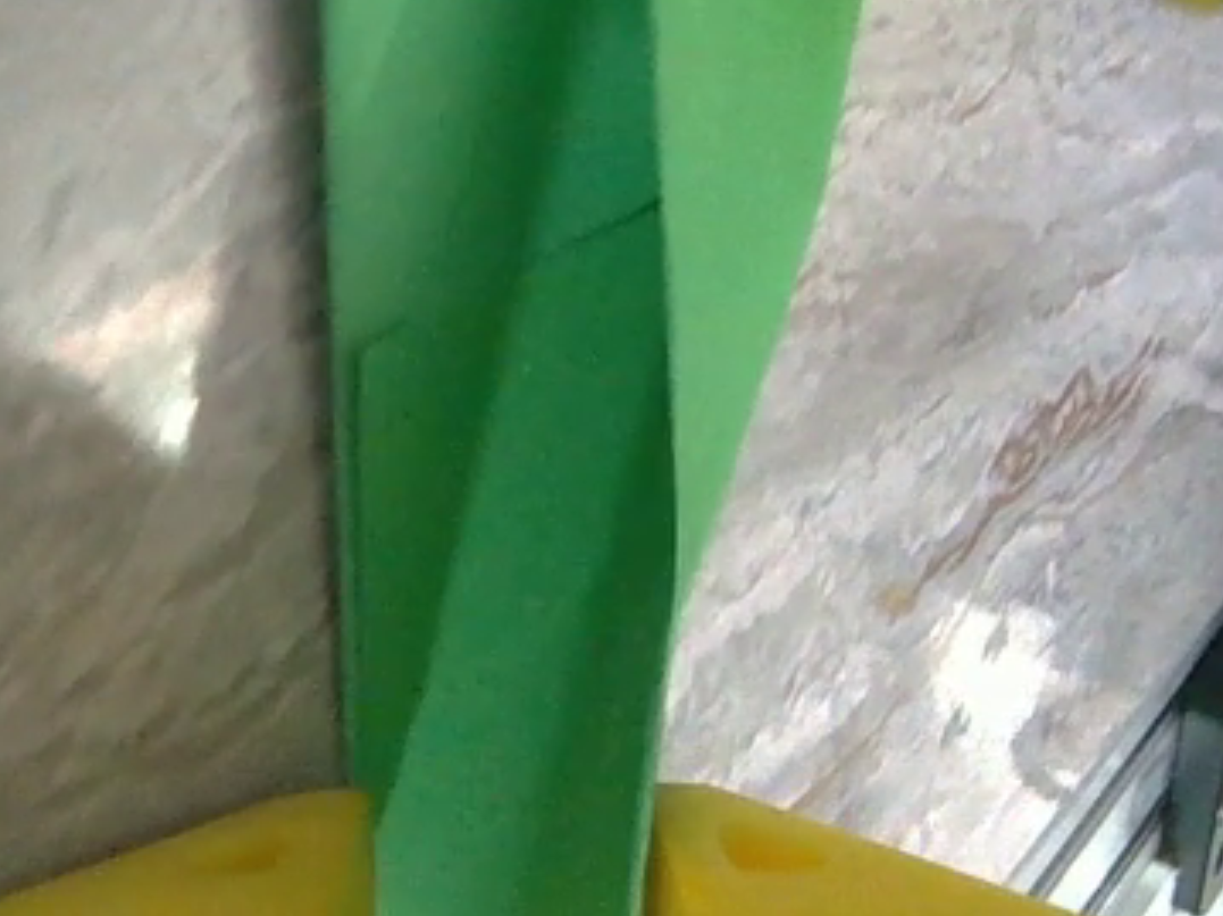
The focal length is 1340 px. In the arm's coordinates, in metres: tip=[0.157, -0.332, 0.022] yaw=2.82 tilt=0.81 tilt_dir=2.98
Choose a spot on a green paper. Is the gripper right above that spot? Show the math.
Green paper: at (499, 223)
Spot straight below the gripper: (482, 851)
Error right in the picture ≈ 0.005 m
Error up in the picture ≈ 0.044 m
Picture right, in the arm's axes = (cos(yaw), sin(yaw)) = (cos(2.82), sin(2.82)) = (-0.949, 0.316)
Picture up, in the arm's axes = (-sin(yaw), cos(yaw)) = (-0.316, -0.949)
Move = error right · picture right + error up · picture up = 0.005 · (-0.949, 0.316) + 0.044 · (-0.316, -0.949) = (-0.019, -0.040) m
Goal = tip + move = (0.157, -0.332) + (-0.019, -0.040) = (0.138, -0.372) m
Distance to move = √((-0.019)² + (-0.040)²) = 0.044 m
Lined up (within 0.02 m)? 0.044 ≥ 0.02, so no
